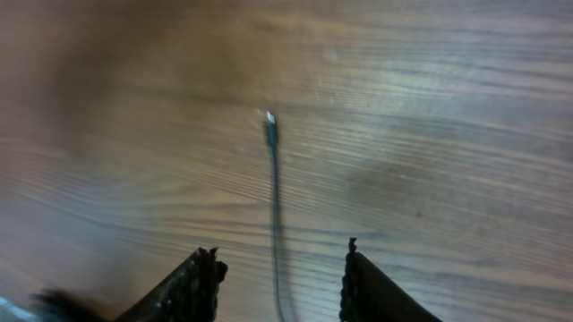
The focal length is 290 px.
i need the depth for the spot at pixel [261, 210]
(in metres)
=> ~0.271 m
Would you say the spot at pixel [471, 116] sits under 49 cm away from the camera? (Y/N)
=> Y
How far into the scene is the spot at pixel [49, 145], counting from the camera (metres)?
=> ~0.396 m
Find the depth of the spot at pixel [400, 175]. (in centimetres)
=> ~22.1 cm
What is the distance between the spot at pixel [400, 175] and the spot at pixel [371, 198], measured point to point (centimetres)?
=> ~2.9 cm
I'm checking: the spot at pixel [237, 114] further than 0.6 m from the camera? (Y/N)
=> N
